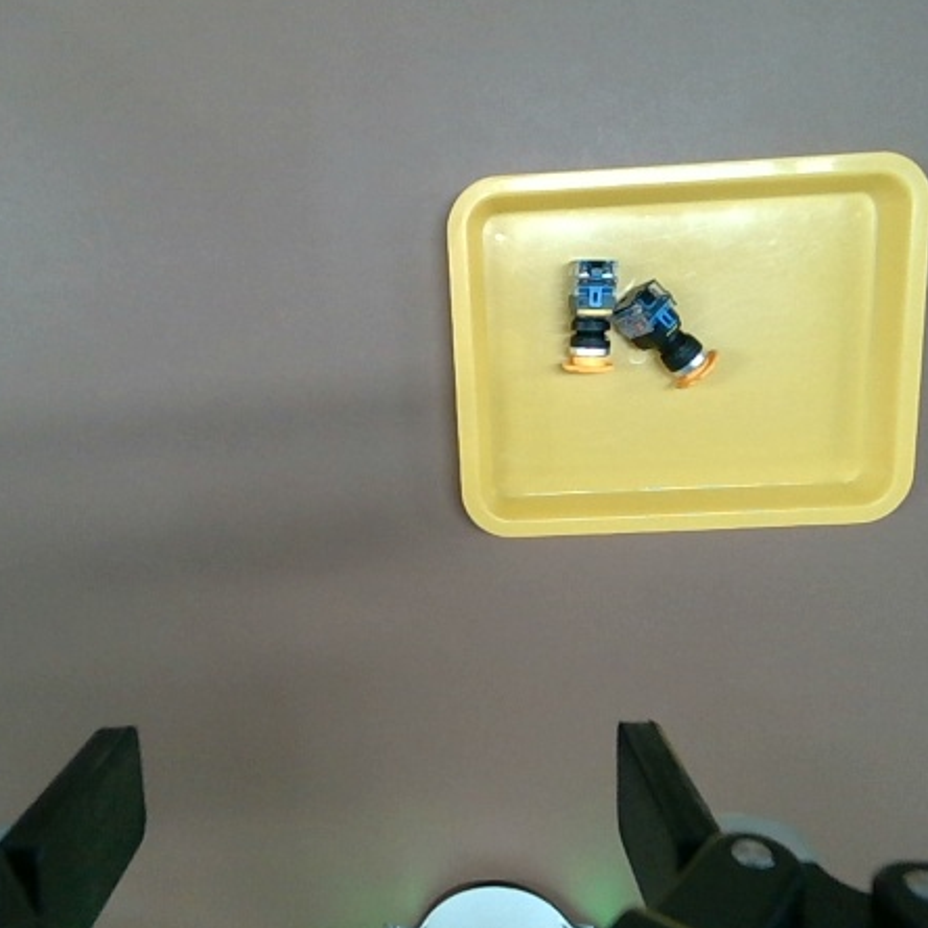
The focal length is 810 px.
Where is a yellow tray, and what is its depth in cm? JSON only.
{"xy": [763, 442], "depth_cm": 61.7}
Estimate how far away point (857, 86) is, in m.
0.56
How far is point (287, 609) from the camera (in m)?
0.67
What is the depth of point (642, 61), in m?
0.56
